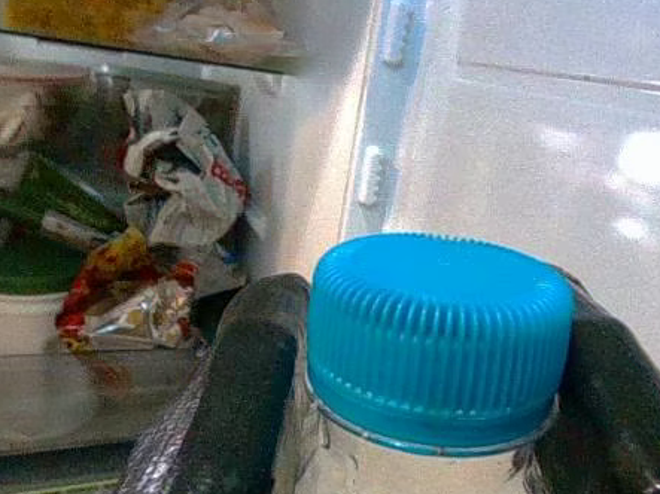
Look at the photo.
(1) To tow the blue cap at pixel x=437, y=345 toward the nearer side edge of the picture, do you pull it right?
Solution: Yes
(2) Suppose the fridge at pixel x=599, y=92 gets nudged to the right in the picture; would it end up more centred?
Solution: No
